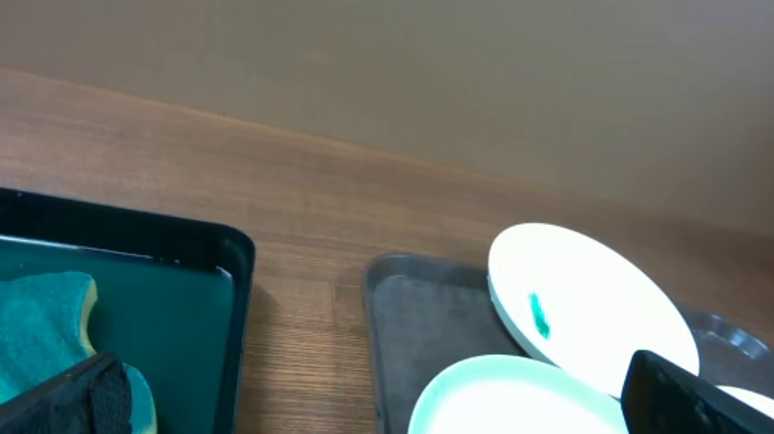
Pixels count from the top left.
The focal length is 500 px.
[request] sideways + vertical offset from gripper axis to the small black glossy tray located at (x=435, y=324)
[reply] You'd move 4.4 cm to the right and 17.6 cm down.
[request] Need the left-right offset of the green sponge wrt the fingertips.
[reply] Looks like 17.4 cm to the left.
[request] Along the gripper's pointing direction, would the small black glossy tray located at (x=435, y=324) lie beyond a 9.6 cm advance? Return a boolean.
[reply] True
